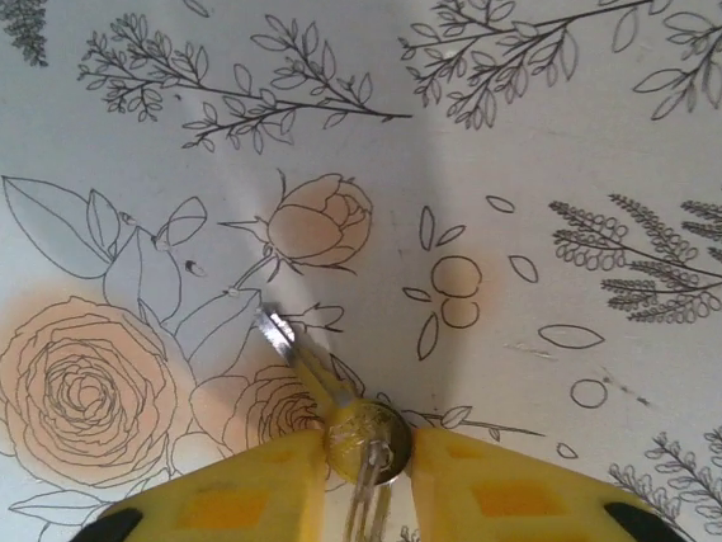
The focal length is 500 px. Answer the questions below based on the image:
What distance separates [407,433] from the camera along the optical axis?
3.60 inches

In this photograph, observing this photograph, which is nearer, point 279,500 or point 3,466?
point 279,500

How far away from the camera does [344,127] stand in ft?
0.285

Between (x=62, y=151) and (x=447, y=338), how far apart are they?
79mm

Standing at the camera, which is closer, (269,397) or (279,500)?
(279,500)

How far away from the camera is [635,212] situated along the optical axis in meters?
0.085

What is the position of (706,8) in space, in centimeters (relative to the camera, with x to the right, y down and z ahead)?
(5.7, -4.3, 8.0)

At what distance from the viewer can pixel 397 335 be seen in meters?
0.091

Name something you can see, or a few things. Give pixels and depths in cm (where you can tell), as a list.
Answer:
- silvery key (336, 400): 9.2 cm
- wire ring (363, 514)

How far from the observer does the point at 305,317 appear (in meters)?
0.092

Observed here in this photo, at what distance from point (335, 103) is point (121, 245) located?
0.048 metres

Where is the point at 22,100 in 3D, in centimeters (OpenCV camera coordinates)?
(-6.3, -3.1, 9.1)

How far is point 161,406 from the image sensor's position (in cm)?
9.6

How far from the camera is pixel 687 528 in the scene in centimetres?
9.1

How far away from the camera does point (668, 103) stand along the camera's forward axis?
0.269 feet

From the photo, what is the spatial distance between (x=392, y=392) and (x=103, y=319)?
5.7 centimetres

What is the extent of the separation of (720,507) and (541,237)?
0.060 meters
